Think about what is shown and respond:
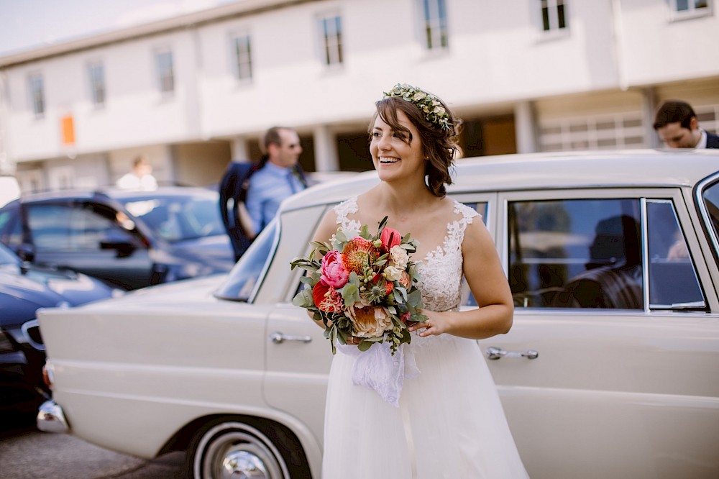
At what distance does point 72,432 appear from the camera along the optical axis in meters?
3.84

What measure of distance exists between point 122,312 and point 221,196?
2275mm

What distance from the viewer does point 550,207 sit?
3129 mm

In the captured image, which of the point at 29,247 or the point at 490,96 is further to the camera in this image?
the point at 490,96

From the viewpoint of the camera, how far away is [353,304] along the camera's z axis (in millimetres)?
2225

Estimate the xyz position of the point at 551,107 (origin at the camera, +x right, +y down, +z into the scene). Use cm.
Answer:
(497, -341, 1781)

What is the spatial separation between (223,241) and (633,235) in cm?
549

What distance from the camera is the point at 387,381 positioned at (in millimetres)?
2457

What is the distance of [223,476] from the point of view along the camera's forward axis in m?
3.44

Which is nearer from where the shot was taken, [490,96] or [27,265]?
[27,265]

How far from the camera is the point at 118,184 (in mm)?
10133

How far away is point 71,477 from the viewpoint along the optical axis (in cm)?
448

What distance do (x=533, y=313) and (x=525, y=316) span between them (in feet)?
0.12

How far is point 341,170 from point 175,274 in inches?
641

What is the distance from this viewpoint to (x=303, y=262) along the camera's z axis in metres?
2.42

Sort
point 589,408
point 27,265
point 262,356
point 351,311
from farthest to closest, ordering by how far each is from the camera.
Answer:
point 27,265
point 262,356
point 589,408
point 351,311

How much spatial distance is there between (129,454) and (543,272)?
2343mm

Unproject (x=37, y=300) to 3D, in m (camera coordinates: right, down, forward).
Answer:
(-2.59, 0.49, 5.55)

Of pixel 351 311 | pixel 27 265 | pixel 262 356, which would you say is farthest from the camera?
pixel 27 265

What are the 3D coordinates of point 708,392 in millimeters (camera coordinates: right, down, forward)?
(1303, 570, 2574)

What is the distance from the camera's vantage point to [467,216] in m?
2.61

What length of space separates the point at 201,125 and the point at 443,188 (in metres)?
20.4

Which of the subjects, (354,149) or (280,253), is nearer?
(280,253)
